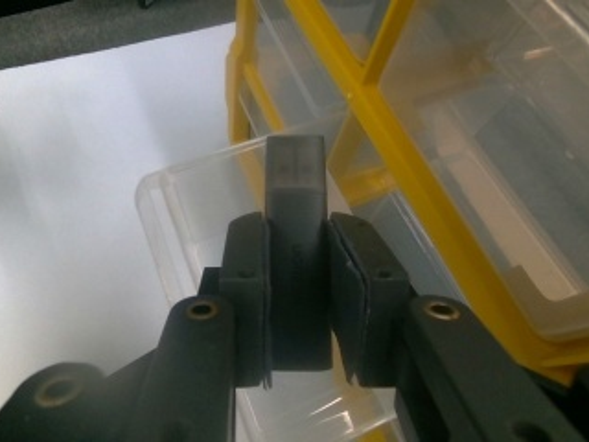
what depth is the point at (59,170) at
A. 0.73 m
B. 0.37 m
B
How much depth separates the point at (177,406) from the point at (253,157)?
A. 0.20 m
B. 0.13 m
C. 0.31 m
B
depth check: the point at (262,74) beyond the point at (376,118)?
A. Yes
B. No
A
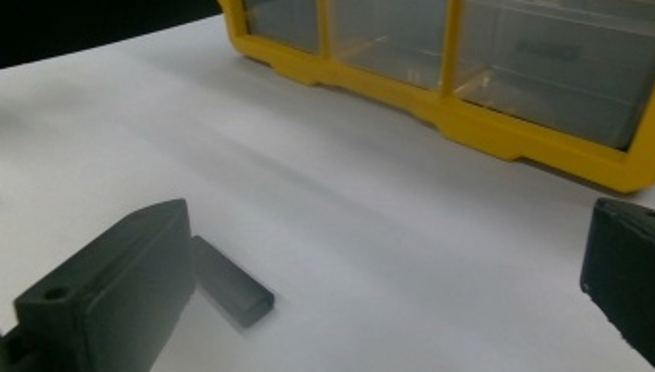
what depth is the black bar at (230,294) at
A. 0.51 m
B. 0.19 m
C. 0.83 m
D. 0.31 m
B
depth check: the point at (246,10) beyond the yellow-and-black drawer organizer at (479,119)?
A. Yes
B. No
A
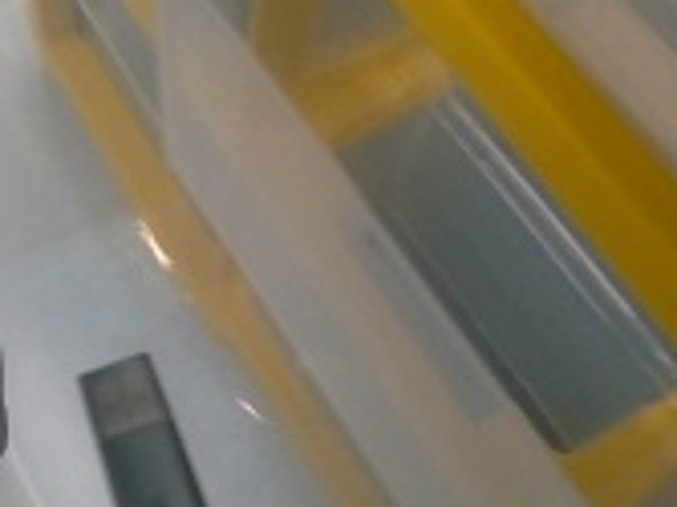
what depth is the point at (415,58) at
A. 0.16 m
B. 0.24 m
B
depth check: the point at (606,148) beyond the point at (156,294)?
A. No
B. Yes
A
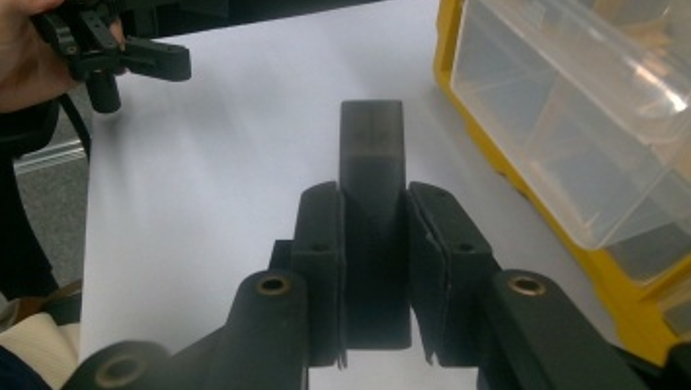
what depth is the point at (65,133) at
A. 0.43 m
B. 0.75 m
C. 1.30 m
C
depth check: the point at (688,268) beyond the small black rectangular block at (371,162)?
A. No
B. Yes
B
